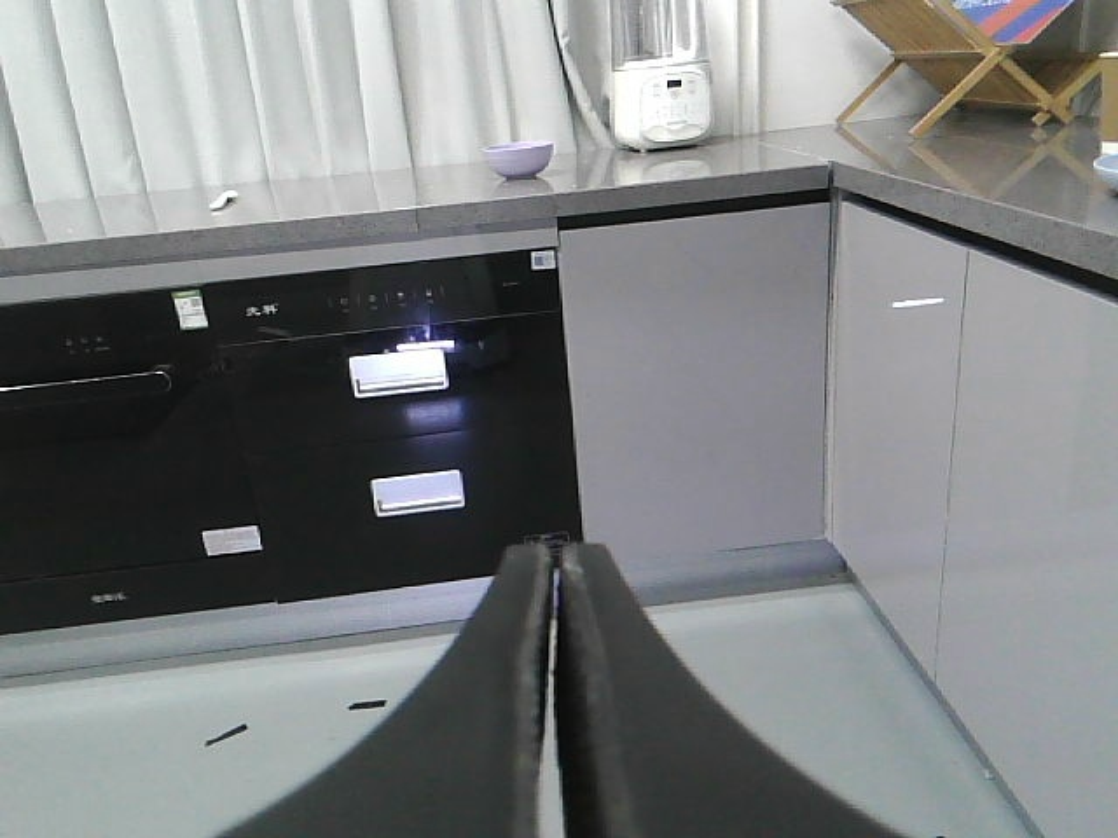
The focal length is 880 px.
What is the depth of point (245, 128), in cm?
197.6
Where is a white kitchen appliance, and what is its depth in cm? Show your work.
Position in the image: (661, 65)
Edge pixels: (612, 75), (710, 75)
Size in pixels = 710 - 612 = 98 px
Real size ≈ 20.8 cm
Distance from the camera = focal length × real size / size in pixels = 880 × 20.8 / 98 = 186.8 cm
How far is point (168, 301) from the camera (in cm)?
145.5
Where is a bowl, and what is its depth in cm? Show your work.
Position in the image: (526, 157)
Edge pixels: (486, 159), (549, 159)
Size in pixels = 549 - 486 = 63 px
Real size ≈ 11.5 cm
Distance from the camera = focal length × real size / size in pixels = 880 × 11.5 / 63 = 160.6 cm
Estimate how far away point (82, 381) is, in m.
1.474
